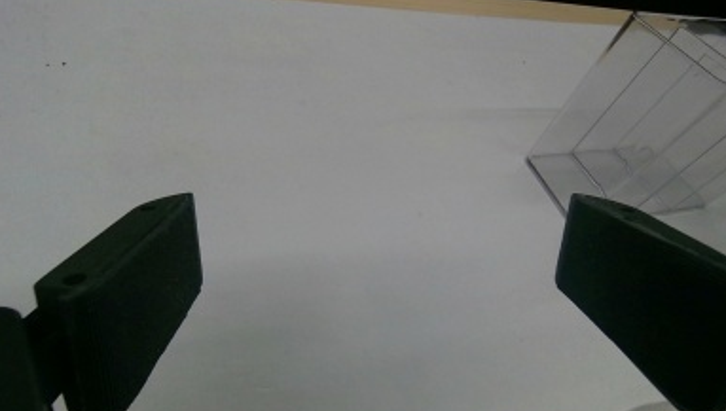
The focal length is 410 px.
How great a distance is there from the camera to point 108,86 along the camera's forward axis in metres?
0.23

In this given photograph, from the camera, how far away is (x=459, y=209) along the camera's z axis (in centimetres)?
23.6

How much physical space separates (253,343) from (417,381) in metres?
0.07

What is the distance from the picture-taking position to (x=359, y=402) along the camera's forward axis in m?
0.16

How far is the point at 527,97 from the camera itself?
0.33 m

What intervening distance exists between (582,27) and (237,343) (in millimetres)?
479

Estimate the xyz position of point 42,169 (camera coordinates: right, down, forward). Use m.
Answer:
(-0.150, -0.017, 0.188)

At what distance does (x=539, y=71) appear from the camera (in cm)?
36.5

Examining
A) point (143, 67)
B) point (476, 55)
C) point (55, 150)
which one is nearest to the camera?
point (55, 150)

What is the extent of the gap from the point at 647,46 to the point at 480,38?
0.20 m

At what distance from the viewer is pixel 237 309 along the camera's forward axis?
169mm

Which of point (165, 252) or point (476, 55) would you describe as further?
point (476, 55)

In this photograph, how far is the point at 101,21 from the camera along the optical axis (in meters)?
0.27

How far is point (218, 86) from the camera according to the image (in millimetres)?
254

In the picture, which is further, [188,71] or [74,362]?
[188,71]

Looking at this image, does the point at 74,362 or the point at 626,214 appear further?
the point at 626,214

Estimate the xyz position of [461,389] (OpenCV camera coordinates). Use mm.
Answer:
(41, 77, 171)

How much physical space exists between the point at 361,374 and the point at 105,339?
0.12 metres

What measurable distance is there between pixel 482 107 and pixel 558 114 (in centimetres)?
6.7

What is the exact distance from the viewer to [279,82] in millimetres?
270

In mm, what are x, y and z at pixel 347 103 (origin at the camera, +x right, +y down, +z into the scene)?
(-10, -68, 274)

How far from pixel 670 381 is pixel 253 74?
261 mm

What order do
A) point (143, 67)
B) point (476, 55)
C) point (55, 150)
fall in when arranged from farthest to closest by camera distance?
1. point (476, 55)
2. point (143, 67)
3. point (55, 150)
